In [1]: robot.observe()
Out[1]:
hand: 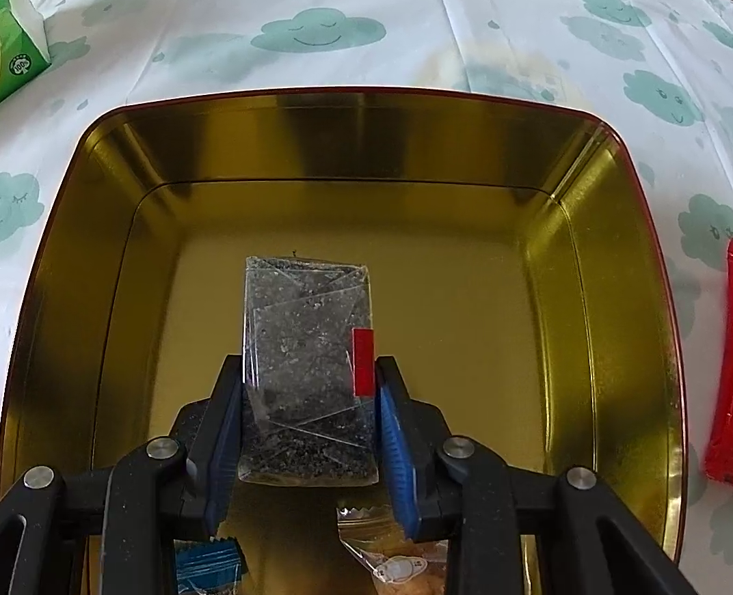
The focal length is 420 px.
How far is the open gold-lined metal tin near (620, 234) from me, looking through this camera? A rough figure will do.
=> 0.12 m
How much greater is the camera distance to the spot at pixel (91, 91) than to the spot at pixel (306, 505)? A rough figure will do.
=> 0.05 m
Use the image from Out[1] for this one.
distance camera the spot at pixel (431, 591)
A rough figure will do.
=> 0.10 m
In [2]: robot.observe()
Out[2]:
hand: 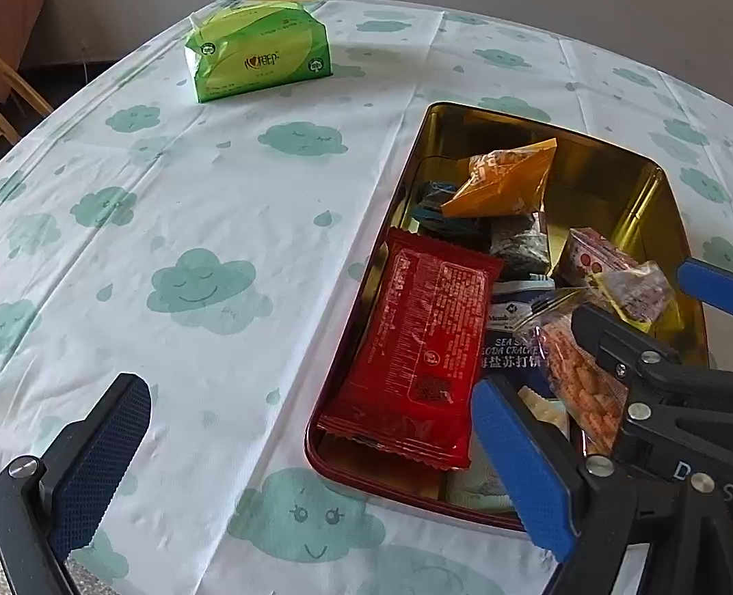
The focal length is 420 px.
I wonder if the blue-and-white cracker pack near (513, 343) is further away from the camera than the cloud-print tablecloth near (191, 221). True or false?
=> False
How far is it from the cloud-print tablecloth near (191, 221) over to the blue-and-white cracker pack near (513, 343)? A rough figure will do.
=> 0.21 m
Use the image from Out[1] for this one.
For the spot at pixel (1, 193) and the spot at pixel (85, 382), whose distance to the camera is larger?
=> The spot at pixel (1, 193)
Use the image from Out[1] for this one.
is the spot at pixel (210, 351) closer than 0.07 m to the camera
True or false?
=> False
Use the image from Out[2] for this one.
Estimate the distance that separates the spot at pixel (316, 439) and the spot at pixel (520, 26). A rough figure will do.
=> 0.59 m
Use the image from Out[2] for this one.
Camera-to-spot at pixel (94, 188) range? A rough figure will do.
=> 0.28 m
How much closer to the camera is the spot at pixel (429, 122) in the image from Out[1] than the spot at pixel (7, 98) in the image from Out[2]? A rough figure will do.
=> 1.24 m
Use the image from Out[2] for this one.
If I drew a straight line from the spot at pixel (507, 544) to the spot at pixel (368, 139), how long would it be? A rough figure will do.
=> 0.29 m
